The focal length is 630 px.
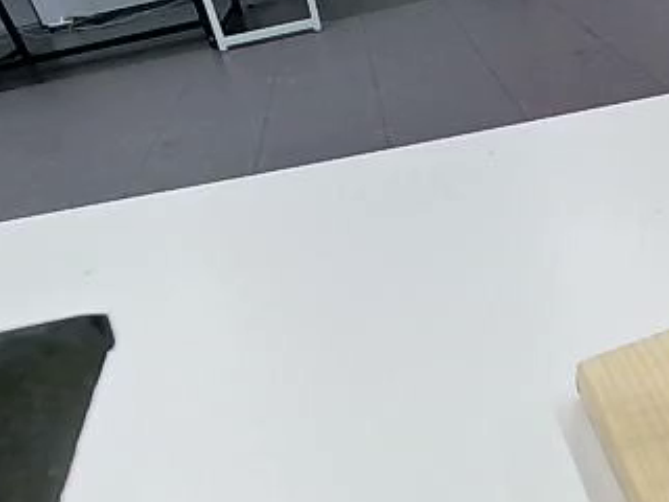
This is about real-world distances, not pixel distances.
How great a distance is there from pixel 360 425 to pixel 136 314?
0.16 metres

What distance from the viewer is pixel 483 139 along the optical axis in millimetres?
436

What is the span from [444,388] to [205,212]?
0.782 feet

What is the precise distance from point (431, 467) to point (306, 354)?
0.294ft

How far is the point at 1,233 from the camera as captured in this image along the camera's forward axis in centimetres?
48.9

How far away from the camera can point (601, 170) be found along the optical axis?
1.216 ft

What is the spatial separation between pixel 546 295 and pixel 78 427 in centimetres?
24.8

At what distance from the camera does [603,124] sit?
0.41m

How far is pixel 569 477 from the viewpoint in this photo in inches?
8.27

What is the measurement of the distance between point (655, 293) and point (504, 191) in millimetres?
119

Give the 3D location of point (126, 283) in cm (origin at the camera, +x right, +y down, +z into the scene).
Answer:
(-12.4, 2.0, 38.2)

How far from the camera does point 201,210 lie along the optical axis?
17.39 inches

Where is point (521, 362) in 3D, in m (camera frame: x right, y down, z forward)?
(0.079, 0.047, 0.260)

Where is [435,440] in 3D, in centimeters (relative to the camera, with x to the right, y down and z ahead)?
(3.9, 7.3, 23.6)

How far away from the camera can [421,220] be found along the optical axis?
0.37 m

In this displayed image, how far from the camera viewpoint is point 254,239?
392mm

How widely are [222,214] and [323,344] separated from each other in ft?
0.54

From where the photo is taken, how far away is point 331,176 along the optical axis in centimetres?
43.8
